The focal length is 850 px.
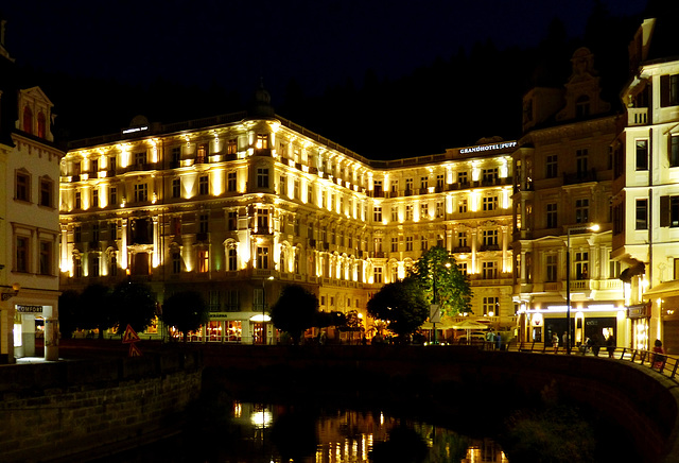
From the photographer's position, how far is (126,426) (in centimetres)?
3319

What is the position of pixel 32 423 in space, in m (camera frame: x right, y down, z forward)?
(-9.95, 6.20, 27.58)

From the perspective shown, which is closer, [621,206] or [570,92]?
[621,206]

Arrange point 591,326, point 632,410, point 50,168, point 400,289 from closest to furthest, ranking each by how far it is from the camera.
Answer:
1. point 632,410
2. point 50,168
3. point 591,326
4. point 400,289

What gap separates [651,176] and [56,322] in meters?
32.6

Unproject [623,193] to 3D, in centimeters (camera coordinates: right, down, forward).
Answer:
(1581, -210, 4744)

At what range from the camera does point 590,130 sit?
2482 inches

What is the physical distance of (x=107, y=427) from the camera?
31.7m

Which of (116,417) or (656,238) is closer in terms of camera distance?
(116,417)

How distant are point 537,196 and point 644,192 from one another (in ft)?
65.9

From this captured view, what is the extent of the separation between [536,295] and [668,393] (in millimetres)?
43420

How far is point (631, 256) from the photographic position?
1857 inches

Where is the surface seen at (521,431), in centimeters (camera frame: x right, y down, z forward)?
(686, 754, 3212)

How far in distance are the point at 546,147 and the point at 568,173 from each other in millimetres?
2816

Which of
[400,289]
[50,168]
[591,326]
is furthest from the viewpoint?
[400,289]

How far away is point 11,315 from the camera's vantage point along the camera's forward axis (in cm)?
4044

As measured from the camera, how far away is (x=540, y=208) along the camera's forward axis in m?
66.1

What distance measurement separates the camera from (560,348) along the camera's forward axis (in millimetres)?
52312

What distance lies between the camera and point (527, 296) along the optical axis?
66188mm

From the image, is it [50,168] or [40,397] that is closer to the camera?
[40,397]

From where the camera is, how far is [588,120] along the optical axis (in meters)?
62.7

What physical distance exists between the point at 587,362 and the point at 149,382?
19.2 metres

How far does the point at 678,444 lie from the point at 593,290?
1869 inches
